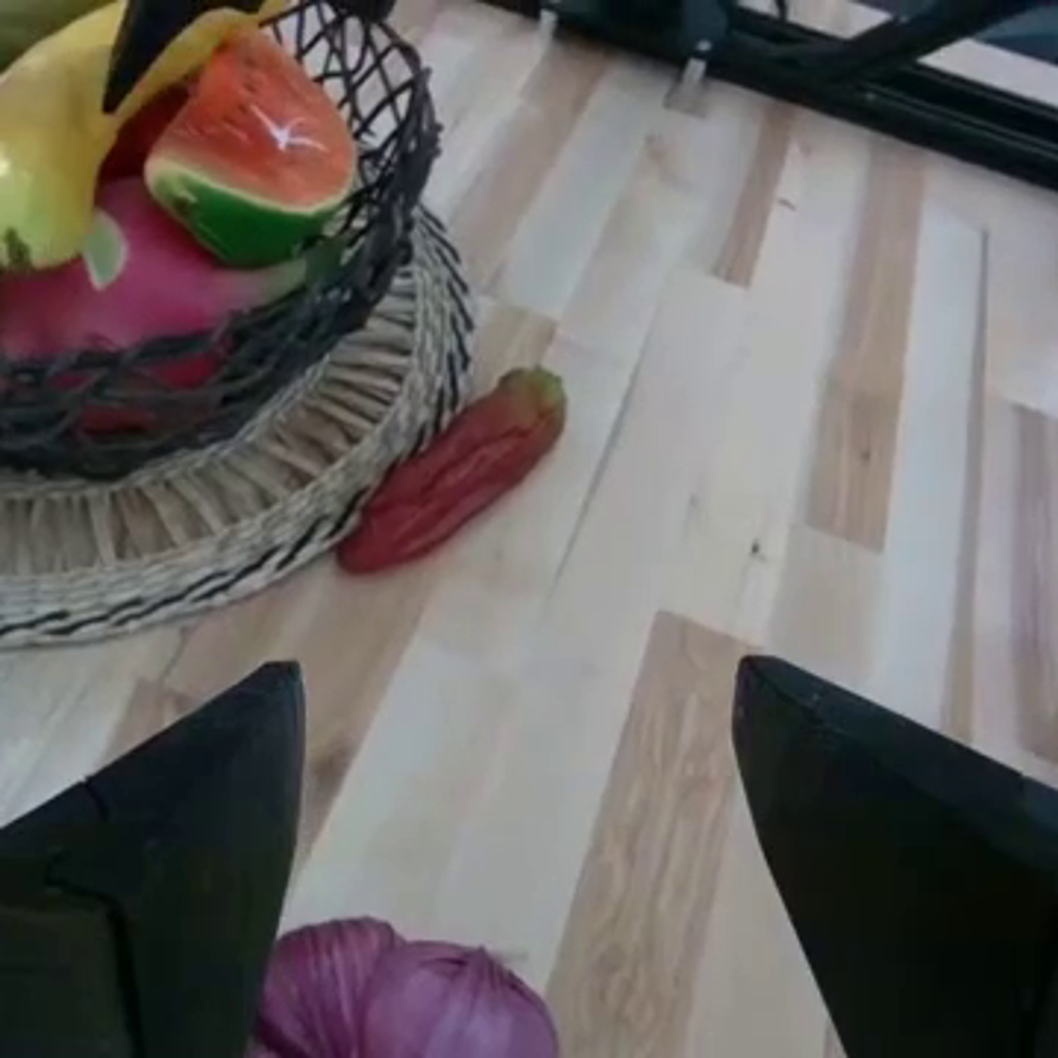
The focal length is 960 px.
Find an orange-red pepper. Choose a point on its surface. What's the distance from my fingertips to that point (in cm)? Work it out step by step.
Where the fingertips would meet: pixel (520, 706), depth ≈ 11.0 cm
Orange-red pepper: pixel (454, 480), depth ≈ 39.4 cm
Forward = object depth − fingertip depth = 39.4 − 11.0 = 28.4 cm
Right of the fingertips ≈ -0.1 cm
Down from the fingertips ≈ -4.4 cm
Total distance = √(forward² + right² + down²) = √(28.4² + (-0.1)² + (-4.4)²) = 28.7 cm
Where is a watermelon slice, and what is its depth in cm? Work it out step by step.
Pixel: (251, 166)
Edge pixels: (189, 95), (325, 224)
Apparent span = √((325 − 189)² + (224 − 95)²) = 187 px
True span ≈ 6.5 cm
Distance from the camera = focal length × true span ÷ apparent span = 960 × 6.5 ÷ 187 = 33.4 cm
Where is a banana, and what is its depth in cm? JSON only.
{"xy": [42, 130], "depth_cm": 29.6}
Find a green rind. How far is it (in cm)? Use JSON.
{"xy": [251, 230], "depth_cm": 33.9}
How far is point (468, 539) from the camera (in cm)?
40.3
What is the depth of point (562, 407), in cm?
43.2
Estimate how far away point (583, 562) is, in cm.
40.4
